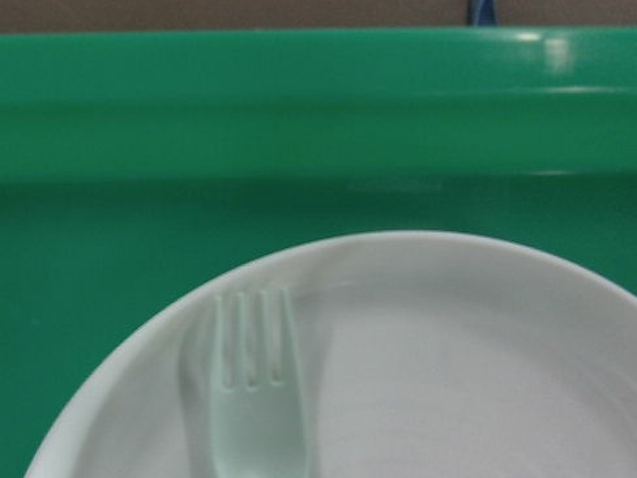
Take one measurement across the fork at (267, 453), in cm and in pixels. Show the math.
Actual size ≈ 2.3 cm
Opposite edges: (212, 458), (307, 450)
Size in the image = sqrt((307 - 212)^2 + (458 - 450)^2) = 95 px
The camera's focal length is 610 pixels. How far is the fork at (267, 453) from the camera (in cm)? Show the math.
Depth = focal length * actual size / size in the image = 610 * 2.3 / 95 = 14.8 cm
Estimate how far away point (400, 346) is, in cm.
14.6
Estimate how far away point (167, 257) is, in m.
0.15
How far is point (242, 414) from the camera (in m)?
0.14
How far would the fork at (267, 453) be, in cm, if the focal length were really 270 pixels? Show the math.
Depth = focal length * actual size / size in the image = 270 * 2.3 / 95 = 6.5 cm
